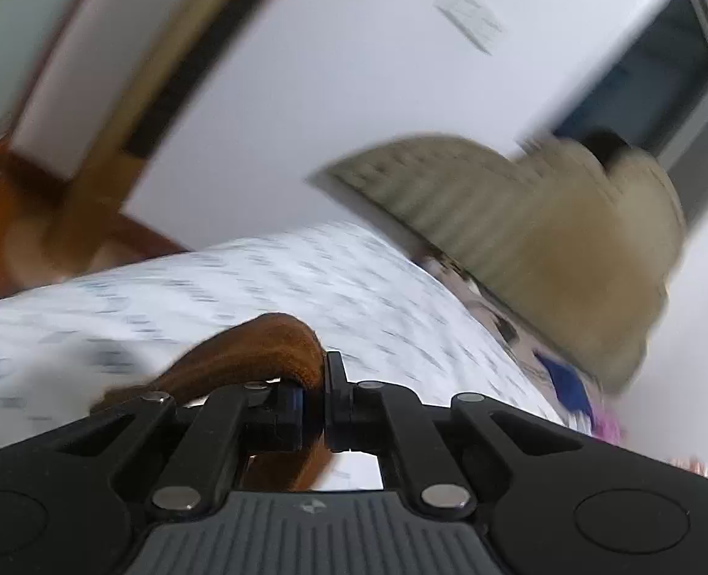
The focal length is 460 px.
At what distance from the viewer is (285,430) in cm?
9.5

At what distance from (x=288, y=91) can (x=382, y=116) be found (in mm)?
241

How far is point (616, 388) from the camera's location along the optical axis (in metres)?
2.208

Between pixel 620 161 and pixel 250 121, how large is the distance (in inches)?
46.30

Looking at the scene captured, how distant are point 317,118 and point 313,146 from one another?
7.1 cm

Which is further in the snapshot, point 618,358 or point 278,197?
point 618,358

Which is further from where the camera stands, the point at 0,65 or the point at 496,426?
the point at 0,65

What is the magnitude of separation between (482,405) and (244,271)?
0.348 m

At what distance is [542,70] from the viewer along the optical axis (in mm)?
1092

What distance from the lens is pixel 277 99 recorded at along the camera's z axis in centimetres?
98.3

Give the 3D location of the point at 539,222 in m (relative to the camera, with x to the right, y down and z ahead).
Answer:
(0.582, -0.191, 1.336)

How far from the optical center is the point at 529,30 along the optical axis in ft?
3.322

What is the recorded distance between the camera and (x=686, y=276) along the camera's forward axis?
1826 millimetres

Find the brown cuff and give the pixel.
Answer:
(255, 342)

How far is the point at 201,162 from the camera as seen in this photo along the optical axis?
1.034 meters

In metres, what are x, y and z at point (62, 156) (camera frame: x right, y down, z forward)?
(-0.708, -0.312, 0.922)

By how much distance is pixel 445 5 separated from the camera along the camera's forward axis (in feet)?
3.048

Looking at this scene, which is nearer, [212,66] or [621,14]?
[212,66]
